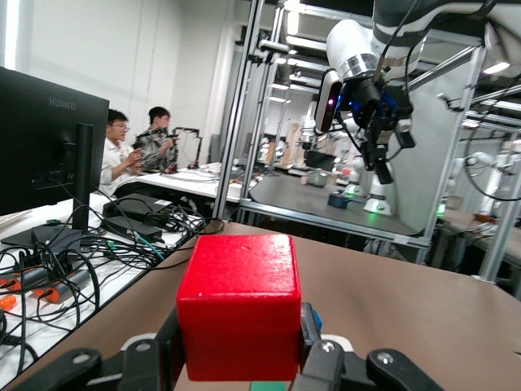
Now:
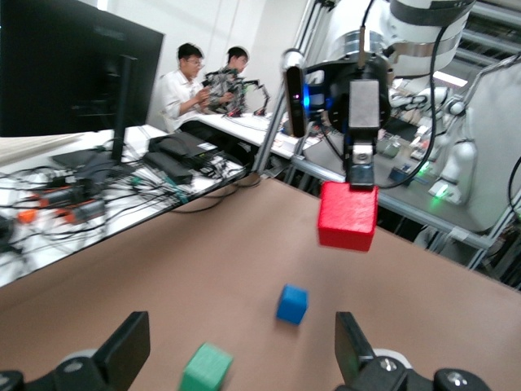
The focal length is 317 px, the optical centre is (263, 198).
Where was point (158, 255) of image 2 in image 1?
[161, 313]
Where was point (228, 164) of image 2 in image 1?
[187, 215]
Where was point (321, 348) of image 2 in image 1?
hidden
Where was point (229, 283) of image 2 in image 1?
hidden
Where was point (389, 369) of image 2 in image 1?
on the gripper
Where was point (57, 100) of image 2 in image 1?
[15, 176]
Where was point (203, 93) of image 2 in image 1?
[134, 155]
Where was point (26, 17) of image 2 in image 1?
out of view
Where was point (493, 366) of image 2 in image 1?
[474, 337]
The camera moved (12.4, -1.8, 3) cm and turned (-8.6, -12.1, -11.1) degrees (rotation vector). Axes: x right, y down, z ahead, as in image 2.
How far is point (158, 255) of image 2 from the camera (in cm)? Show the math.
Match in image 1: (161, 313)
Lens distortion: small
Without the rotation = (161, 313) rotated by (8.6, 12.1, 11.1) degrees = (219, 244)
Shift in x = 219 - 158 = 61 px
Pixels from centre = 219 - 263 = -44 px
Depth = (focal length × move right - pixels from centre × move ahead) / shift = (317 × 12.4 - (-44) × 3) / 61 = (3930.8 - (-132)) / 61 = 4062.8 / 61 = 66.6 cm
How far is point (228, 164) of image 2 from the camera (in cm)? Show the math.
Match in image 1: (187, 215)
Lens distortion: small
Without the rotation = (187, 215) rotated by (8.6, 12.1, 11.1) degrees = (258, 159)
Shift in x = 258 - 228 = 30 px
Pixels from centre = 258 - 263 = -5 px
Depth = (focal length × move right - pixels from centre × move ahead) / shift = (317 × 12.4 - (-5) × 3) / 30 = (3930.8 - (-15)) / 30 = 3945.8 / 30 = 131.5 cm
